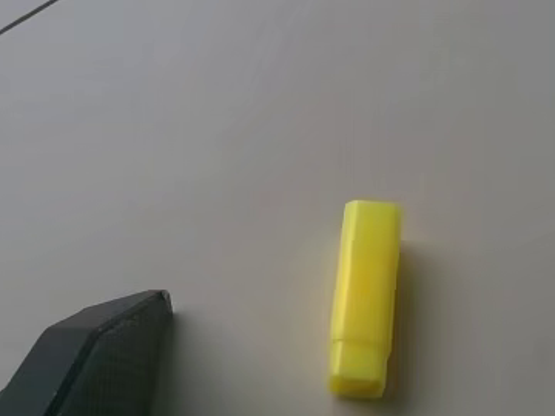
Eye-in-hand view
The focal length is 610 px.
longest extent of the cap (metres): 0.03
